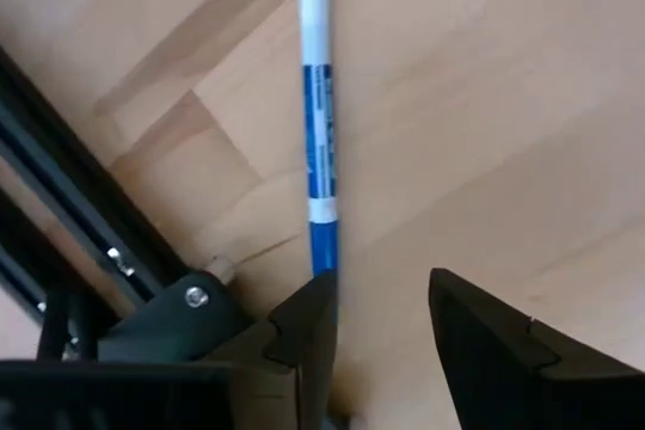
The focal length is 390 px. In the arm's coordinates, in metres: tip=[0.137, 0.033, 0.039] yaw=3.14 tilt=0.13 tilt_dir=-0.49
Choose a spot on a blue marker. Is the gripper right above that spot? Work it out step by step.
Blue marker: at (313, 30)
Going straight down, the gripper lands at: (377, 221)
Offset right in the picture ≈ -0.024 m
Offset up in the picture ≈ 0.075 m
Picture right, in the arm's axes = (cos(yaw), sin(yaw)) = (cos(3.14), sin(3.14)) = (-1.000, 0.002)
Picture up, in the arm's axes = (-sin(yaw), cos(yaw)) = (-0.002, -1.000)
Move = offset right × picture right + offset up × picture up = -0.024 × (-1.000, 0.002) + 0.075 × (-0.002, -1.000) = (0.024, -0.075) m
New position = tip + move = (0.137, 0.033) + (0.024, -0.075) = (0.161, -0.042) m
Distance to move = √(0.024² + (-0.075)²) = 0.079 m
Lined up (within 0.02 m)? 0.079 ≥ 0.02, so no
